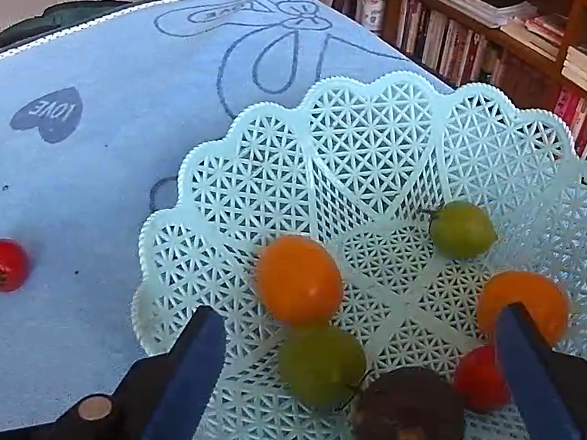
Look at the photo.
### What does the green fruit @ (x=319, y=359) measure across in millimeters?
Looks like 33 millimeters.

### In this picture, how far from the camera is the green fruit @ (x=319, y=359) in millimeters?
Roughly 168 millimeters from the viewpoint.

